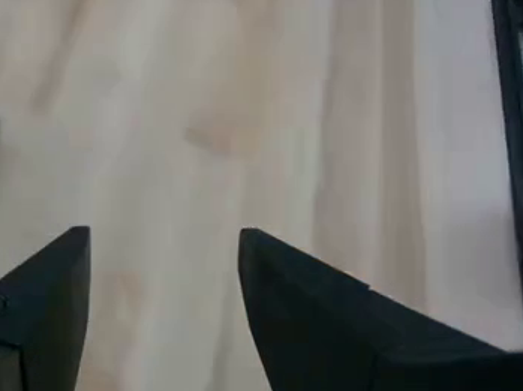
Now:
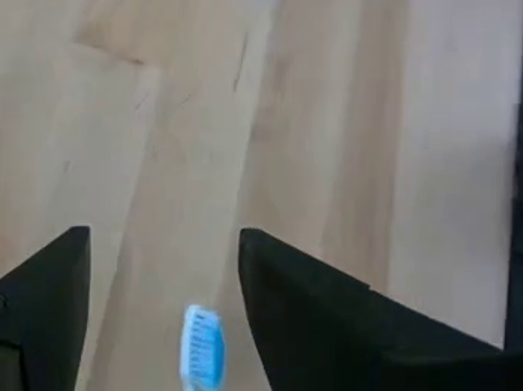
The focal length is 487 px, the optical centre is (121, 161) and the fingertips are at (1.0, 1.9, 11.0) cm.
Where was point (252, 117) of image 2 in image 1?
[314, 194]
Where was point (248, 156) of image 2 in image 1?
[314, 223]
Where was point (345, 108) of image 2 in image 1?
[381, 187]
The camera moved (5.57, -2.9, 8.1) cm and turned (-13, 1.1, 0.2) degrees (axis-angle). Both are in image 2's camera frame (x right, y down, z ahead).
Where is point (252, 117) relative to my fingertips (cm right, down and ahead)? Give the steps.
In image 1: (314, 194)
Lens distortion: small
With the camera's turn undone = (314, 194) rotated by (13, -1.1, -0.2) degrees = (305, 82)
Parallax in x = 305 - 252 = 53 px
Pixels from centre = 305 - 121 = 184 px
Depth = (focal length · move right - pixels from centre · move ahead) / parallax = (487 · 5.57 - 184 · 8.1) / 53 = (2712.59 - 1490.4) / 53 = 1222.19 / 53 = 23.1 cm
Right of the camera = (x - centre x) · depth / focal length = (252 - 121) · 23.1 / 487 = 6.2 cm
Down from the camera = (y - centre y) · depth / focal length = (117 - 161) · 23.1 / 487 = -2.1 cm
Offset = (right, down, depth) - fingertips = (6.2, -2.1, 23.1) - (1.0, 1.9, 11.0) = (5.2, -4.0, 12.1) cm
Would closing now pinch that exact spot? no
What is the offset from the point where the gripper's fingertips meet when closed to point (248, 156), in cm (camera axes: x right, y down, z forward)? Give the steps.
In image 1: (314, 223)
Lens distortion: small
With the camera's turn undone = (314, 223) rotated by (13, -1.1, -0.2) degrees = (303, 111)
Parallax in x = 303 - 248 = 55 px
Pixels from centre = 303 - 121 = 182 px
Depth = (focal length · move right - pixels from centre · move ahead) / parallax = (487 · 5.57 - 182 · 8.1) / 55 = (2712.59 - 1474.2) / 55 = 1238.39 / 55 = 22.5 cm
Right of the camera = (x - centre x) · depth / focal length = (248 - 121) · 22.5 / 487 = 5.9 cm
Down from the camera = (y - centre y) · depth / focal length = (156 - 161) · 22.5 / 487 = -0.2 cm
Offset = (right, down, depth) - fingertips = (5.9, -0.2, 22.5) - (1.0, 1.9, 11.0) = (4.9, -2.1, 11.5) cm
Would closing now pinch that exact spot? no
